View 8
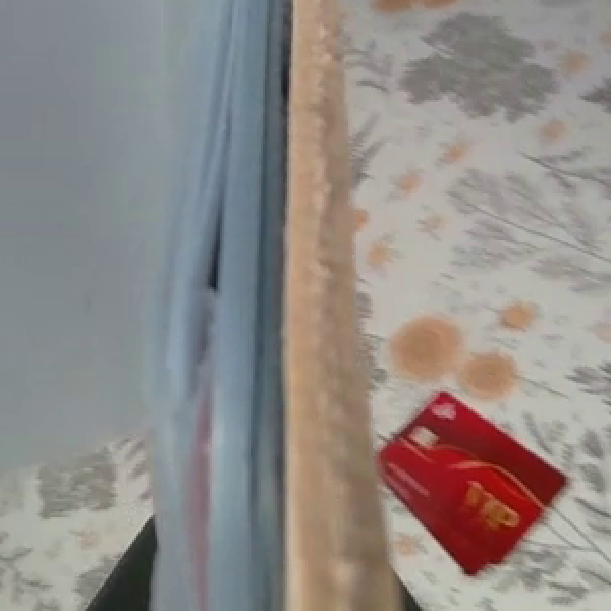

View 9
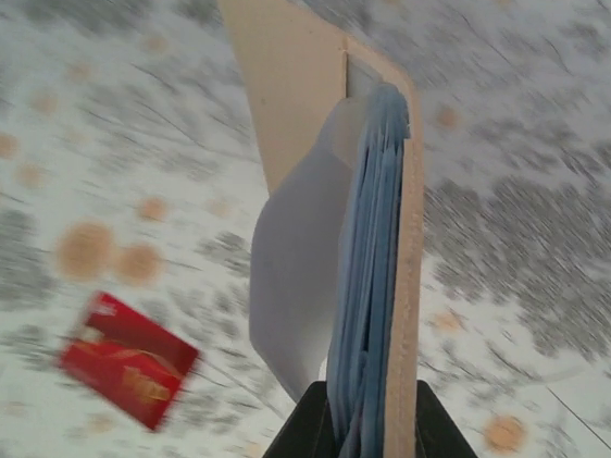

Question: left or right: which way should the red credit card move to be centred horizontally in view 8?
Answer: Left

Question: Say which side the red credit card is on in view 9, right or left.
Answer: Left

